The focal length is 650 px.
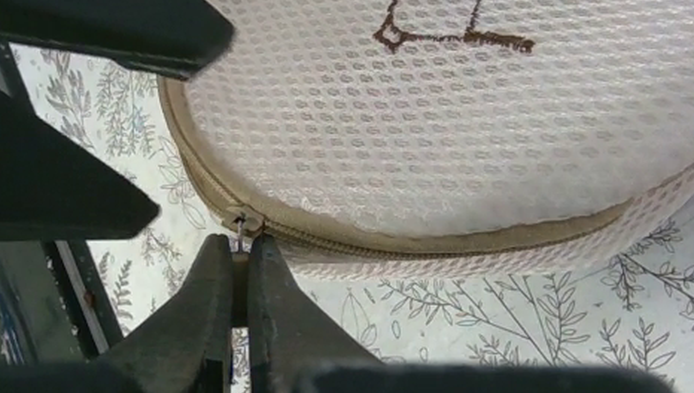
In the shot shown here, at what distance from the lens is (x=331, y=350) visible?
0.082 metres

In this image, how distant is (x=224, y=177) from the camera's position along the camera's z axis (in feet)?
0.468

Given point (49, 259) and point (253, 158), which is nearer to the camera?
point (253, 158)

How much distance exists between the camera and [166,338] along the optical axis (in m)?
0.083

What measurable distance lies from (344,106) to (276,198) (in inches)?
1.04

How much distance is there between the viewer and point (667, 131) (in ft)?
0.455

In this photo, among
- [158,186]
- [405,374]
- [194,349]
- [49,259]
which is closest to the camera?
[405,374]

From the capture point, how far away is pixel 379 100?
0.147 meters

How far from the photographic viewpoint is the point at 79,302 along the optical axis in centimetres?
39.1

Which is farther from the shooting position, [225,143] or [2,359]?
[2,359]

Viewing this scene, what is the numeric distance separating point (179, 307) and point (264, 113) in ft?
0.208

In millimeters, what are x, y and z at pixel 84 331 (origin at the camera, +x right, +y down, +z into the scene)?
(-165, 85, 387)

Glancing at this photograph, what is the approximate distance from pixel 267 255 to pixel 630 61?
3.32 inches

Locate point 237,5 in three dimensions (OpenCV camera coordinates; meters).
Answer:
(-0.028, -0.049, 0.162)

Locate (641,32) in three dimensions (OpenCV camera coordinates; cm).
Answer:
(6.0, -3.4, 14.3)

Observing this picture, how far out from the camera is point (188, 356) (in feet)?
0.252

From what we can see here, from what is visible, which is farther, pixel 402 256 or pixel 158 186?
pixel 158 186

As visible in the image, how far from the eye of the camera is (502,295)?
0.271 m

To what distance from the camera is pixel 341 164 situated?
142 millimetres

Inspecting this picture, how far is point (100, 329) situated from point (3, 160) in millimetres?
260

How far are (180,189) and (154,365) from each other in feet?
0.951

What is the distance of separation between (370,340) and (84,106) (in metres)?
0.239

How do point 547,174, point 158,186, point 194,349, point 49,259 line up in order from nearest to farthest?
point 194,349 → point 547,174 → point 158,186 → point 49,259
